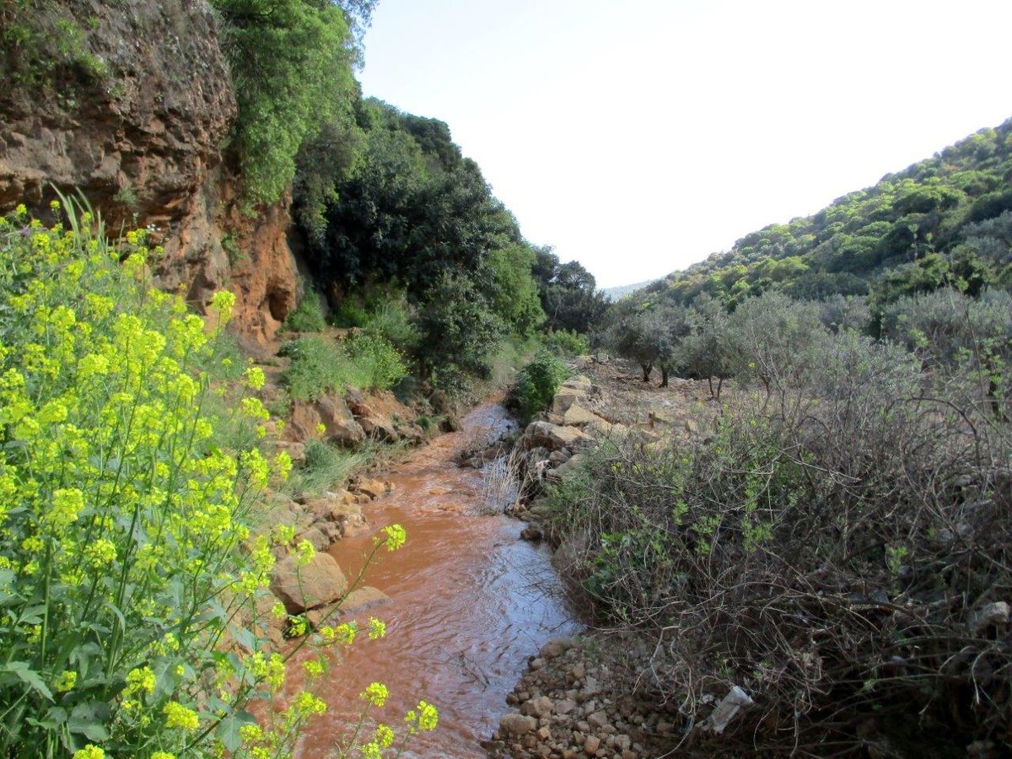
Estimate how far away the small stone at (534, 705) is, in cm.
424.6
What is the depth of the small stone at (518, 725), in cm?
412.1
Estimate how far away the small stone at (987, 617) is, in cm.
279.1
